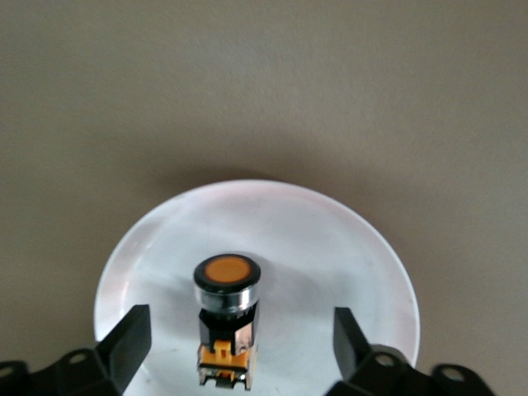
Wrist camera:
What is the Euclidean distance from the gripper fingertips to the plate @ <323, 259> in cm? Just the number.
5.3
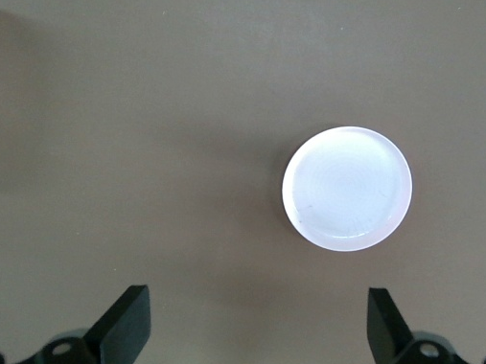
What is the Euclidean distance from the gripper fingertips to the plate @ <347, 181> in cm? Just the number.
38.7
